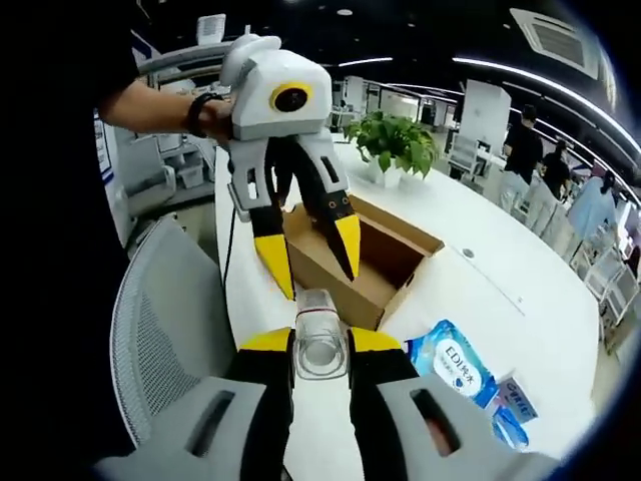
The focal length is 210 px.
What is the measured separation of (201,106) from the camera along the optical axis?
0.572 ft

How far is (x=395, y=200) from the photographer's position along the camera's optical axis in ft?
2.319

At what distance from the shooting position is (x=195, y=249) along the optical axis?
374mm

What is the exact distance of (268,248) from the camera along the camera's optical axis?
137 millimetres

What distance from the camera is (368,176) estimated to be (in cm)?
87.5

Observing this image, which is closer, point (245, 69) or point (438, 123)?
point (245, 69)

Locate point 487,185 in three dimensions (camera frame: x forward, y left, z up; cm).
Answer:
(229.6, -239.6, 73.9)

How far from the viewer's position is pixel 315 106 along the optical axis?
127 mm

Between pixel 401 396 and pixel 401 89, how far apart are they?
22.130ft

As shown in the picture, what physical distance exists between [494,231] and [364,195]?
0.517 meters

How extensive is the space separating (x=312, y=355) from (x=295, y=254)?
0.267 metres

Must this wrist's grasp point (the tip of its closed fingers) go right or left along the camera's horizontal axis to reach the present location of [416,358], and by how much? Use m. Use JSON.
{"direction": "right", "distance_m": 0.121}

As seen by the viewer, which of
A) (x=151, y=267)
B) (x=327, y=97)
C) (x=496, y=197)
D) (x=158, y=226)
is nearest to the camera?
(x=327, y=97)

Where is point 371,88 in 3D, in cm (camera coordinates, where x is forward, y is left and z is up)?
(508.4, -148.9, 445.5)

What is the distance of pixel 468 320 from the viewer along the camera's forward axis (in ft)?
1.049

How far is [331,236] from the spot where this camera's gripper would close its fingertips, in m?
0.065

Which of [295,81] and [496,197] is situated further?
[496,197]

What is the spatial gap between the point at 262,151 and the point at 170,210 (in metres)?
2.524

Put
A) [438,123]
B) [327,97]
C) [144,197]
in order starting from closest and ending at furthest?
[327,97], [144,197], [438,123]

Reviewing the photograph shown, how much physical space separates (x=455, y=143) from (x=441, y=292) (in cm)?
327.7

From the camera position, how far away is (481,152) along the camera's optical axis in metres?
2.413

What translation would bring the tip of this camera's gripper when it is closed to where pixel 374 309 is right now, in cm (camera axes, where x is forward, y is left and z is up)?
(13.5, -5.8, -4.0)

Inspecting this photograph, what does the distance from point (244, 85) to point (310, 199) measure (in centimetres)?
10.4

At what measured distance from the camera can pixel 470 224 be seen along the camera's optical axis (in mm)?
608

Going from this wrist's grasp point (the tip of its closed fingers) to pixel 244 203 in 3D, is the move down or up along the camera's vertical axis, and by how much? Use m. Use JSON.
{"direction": "up", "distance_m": 0.078}

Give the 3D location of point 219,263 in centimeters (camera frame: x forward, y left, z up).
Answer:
(42.8, 22.5, -5.8)
